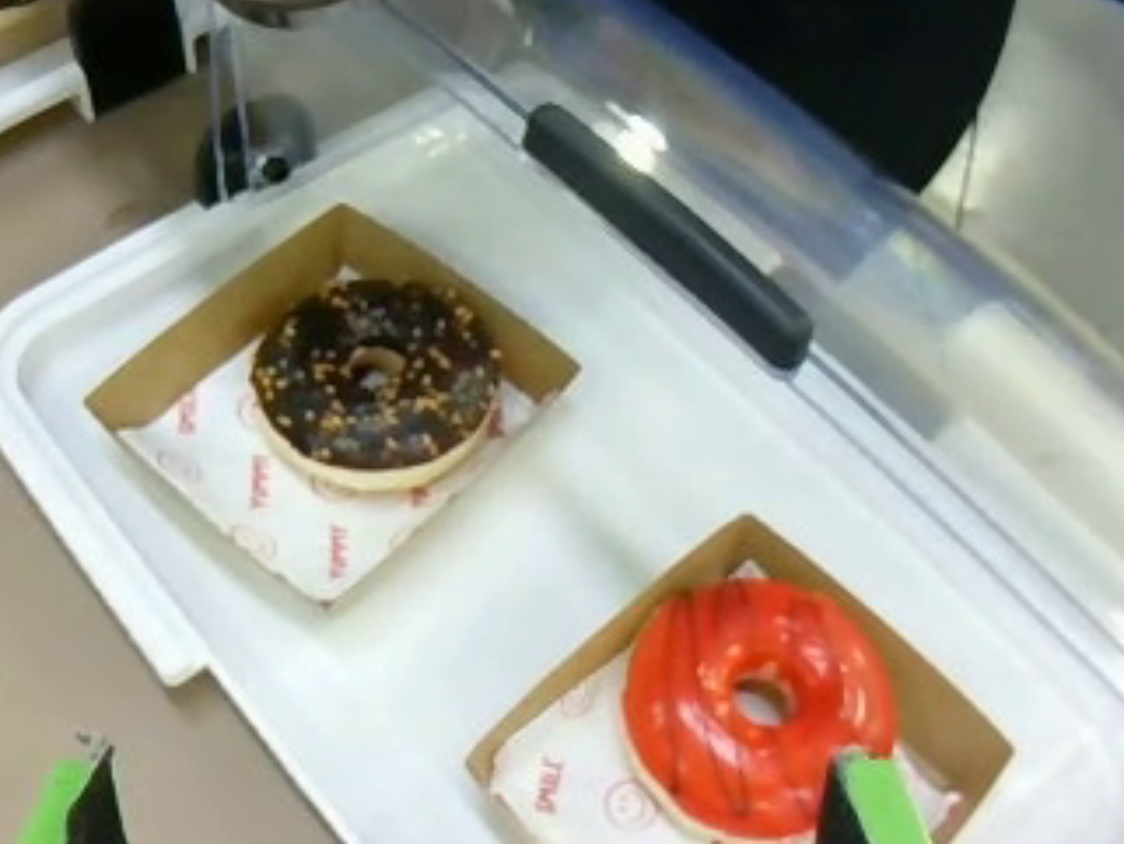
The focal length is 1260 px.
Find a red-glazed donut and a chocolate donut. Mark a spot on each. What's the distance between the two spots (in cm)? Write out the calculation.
Red-glazed donut: at (744, 775), depth ≈ 38.6 cm
Chocolate donut: at (379, 376), depth ≈ 47.7 cm
Gap across the image ≈ 17.8 cm
Depth gap = 47.7 - 38.6 = 9.1 cm
Straight-line distance = sqrt(gap across the image^2 + depth gap^2) = sqrt(17.8^2 + 9.1^2) = 20.0 cm
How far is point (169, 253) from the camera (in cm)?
51.3
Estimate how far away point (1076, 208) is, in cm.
186.8
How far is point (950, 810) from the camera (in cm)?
39.8
